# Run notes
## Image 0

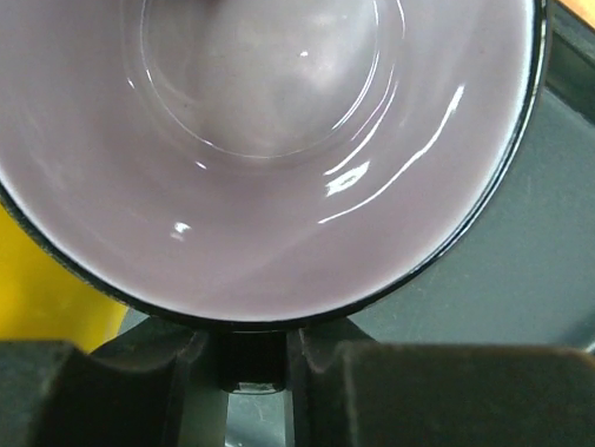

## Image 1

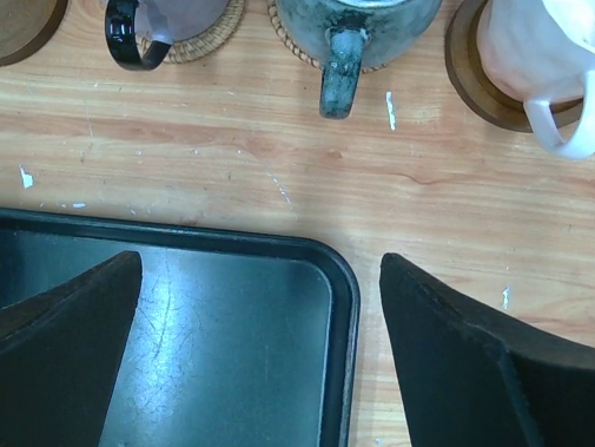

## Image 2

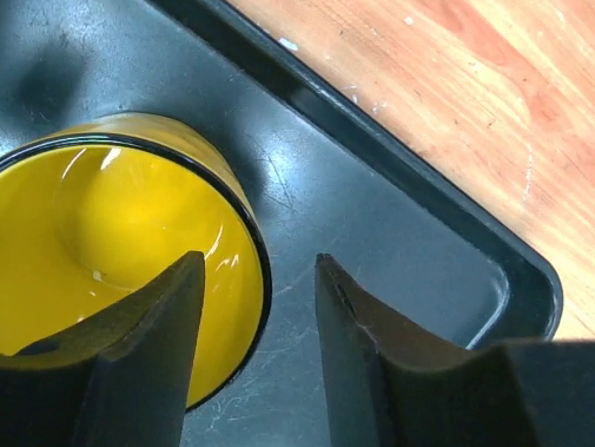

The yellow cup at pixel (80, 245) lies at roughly 19.1cm from the camera.
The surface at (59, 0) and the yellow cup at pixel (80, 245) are 9.7cm apart.
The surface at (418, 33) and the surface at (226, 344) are 15.3cm apart.
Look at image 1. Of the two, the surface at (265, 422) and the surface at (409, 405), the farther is the surface at (265, 422).
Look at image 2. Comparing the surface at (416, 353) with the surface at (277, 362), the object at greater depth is the surface at (277, 362).
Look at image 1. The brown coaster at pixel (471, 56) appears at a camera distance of 29.2cm.
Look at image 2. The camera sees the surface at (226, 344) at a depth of 14.7cm.
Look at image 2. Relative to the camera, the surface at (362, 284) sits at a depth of 23.6cm.
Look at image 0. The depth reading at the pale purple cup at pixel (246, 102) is 12.2cm.
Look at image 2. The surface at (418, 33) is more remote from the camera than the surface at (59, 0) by 3.4cm.
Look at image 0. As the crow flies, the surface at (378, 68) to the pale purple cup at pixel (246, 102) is 3.6cm.
